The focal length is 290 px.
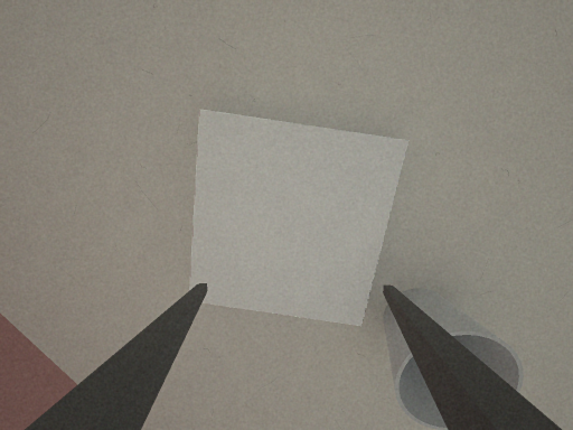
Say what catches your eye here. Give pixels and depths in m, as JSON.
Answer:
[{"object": "cup", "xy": [456, 325], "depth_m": 0.210}, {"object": "box", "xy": [290, 215], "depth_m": 0.241}]

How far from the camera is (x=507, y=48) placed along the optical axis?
22.3 centimetres

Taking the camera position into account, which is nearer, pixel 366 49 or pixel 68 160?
pixel 366 49

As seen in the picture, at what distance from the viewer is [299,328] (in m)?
0.299

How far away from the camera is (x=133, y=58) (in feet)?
0.767

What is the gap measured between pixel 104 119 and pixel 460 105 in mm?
292

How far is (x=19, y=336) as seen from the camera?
0.446 metres

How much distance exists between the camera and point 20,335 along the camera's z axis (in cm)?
44.8

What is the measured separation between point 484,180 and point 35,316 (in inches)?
17.84

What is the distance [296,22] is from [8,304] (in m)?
0.385

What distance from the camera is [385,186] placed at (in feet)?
0.759

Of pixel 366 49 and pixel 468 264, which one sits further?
pixel 468 264

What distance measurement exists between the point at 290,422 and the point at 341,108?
0.339 m

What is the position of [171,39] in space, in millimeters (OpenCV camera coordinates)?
(-89, -136, 229)

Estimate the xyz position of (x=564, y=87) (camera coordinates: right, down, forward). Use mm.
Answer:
(216, -99, 229)

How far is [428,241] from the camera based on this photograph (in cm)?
26.8

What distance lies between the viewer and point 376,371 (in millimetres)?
310
